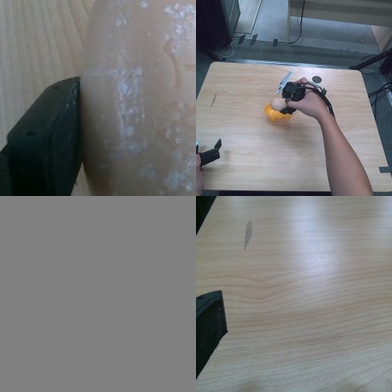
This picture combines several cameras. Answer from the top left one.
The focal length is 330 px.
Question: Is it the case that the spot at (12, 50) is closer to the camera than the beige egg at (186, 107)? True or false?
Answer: False

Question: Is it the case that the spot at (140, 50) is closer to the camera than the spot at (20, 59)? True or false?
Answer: True

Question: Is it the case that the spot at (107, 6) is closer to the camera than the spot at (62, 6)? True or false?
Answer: True

